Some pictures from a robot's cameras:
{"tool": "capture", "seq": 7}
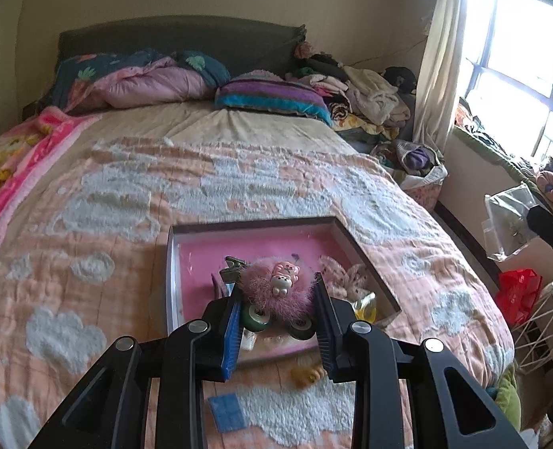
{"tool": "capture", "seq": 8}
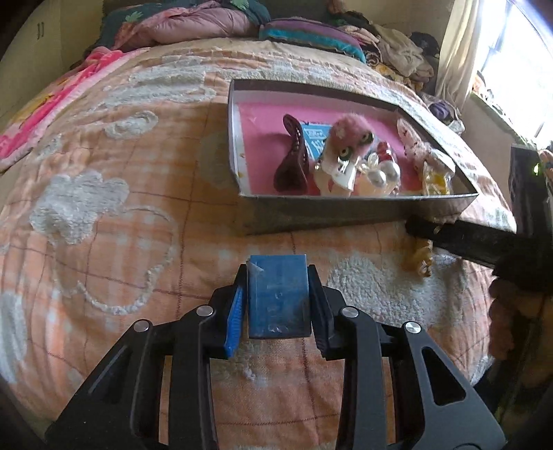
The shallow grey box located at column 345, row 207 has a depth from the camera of 5.5 in.
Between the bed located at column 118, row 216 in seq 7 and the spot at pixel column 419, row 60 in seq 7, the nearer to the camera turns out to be the bed located at column 118, row 216 in seq 7.
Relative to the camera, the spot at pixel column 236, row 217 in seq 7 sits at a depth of 18.3 in.
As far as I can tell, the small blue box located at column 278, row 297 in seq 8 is 3.7 in from the camera.
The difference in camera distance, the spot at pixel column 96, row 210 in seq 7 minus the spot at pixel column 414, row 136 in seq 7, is -47.6 in.
